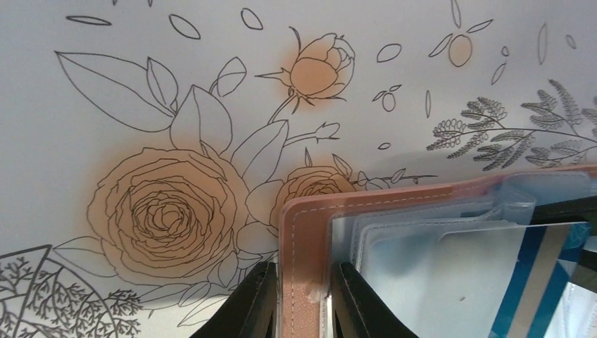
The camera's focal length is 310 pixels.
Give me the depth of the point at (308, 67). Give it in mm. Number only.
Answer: 81
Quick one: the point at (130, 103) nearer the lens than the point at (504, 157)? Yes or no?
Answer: Yes.
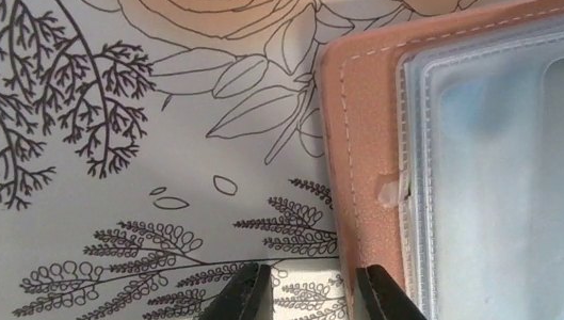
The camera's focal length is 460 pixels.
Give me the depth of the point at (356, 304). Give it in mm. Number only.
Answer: 94
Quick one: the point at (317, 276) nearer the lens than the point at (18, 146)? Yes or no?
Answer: No.
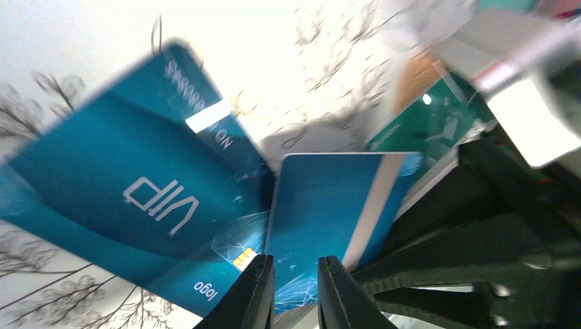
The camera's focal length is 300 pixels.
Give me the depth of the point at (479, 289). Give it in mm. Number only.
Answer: 127
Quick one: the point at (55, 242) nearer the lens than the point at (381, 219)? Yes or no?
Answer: Yes.
